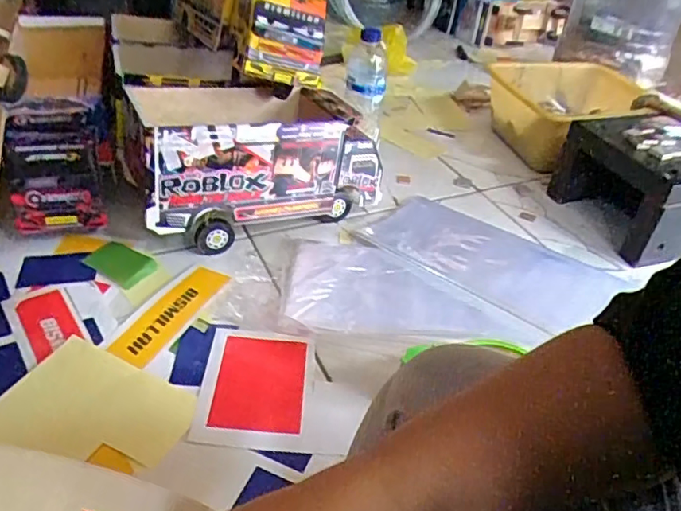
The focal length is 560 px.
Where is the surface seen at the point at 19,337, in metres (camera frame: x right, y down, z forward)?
(-0.340, 0.086, 0.598)

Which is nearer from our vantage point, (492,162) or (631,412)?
(631,412)

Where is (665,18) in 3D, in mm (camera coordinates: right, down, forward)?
(736, -536, 1278)

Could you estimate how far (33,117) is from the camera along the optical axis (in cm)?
65.8

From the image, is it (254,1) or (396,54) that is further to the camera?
(396,54)

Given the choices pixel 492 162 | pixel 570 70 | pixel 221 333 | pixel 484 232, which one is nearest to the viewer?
pixel 221 333

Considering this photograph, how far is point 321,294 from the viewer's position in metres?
0.68

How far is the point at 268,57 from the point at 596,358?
20.04 inches

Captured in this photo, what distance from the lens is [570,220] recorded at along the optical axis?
0.88m

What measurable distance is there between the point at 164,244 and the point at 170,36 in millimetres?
367

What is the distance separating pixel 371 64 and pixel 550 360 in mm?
641

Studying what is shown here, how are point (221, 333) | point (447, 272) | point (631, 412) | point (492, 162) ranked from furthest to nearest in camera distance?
point (492, 162), point (447, 272), point (221, 333), point (631, 412)

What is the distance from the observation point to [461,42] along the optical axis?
1658mm

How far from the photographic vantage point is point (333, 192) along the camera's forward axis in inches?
30.50

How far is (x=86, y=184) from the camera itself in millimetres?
691

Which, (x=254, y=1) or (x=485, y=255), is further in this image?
(x=485, y=255)

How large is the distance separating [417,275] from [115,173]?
42.2 centimetres

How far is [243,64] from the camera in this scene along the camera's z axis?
0.67 m

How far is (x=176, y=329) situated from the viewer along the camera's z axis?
0.63 m

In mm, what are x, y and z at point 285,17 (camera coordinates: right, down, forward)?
(-65, -281, 668)

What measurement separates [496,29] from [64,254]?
157.7 centimetres

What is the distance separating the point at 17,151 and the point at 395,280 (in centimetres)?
47.6

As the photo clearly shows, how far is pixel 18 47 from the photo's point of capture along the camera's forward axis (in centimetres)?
84.4
